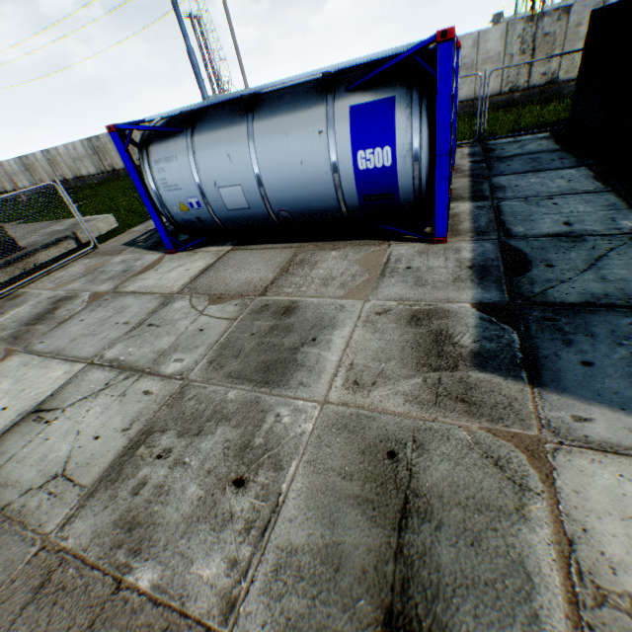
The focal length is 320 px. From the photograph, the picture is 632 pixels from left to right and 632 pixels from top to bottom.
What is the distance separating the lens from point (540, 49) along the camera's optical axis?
15422mm

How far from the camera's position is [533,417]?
2.79 meters

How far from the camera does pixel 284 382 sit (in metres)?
3.74

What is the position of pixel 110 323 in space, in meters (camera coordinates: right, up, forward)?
(-3.85, -0.14, 5.90)

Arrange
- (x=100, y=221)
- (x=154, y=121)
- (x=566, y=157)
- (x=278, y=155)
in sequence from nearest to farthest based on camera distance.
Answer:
(x=278, y=155), (x=154, y=121), (x=566, y=157), (x=100, y=221)

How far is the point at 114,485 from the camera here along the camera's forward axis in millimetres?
3080

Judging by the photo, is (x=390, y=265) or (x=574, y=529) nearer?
(x=574, y=529)

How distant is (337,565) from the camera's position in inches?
86.8

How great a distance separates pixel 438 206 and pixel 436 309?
220 centimetres

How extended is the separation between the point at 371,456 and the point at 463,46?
2147 cm

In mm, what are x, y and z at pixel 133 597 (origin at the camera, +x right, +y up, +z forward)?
(-1321, -2044, 2291)

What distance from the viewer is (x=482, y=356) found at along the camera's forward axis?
3459mm

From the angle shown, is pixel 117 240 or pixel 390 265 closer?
pixel 390 265

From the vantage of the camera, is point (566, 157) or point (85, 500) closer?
point (85, 500)

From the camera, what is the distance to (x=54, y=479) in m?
3.28

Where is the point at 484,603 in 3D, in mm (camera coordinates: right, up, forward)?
(1016, -1736, 1906)

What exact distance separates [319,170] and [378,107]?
4.52 ft

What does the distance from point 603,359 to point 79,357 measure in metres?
6.97

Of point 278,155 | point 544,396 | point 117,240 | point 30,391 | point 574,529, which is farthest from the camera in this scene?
point 117,240

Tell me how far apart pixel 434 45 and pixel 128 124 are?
642 cm

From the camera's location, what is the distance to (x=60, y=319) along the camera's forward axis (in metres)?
6.49

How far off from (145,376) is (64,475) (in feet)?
4.54

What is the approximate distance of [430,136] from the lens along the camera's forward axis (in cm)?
496
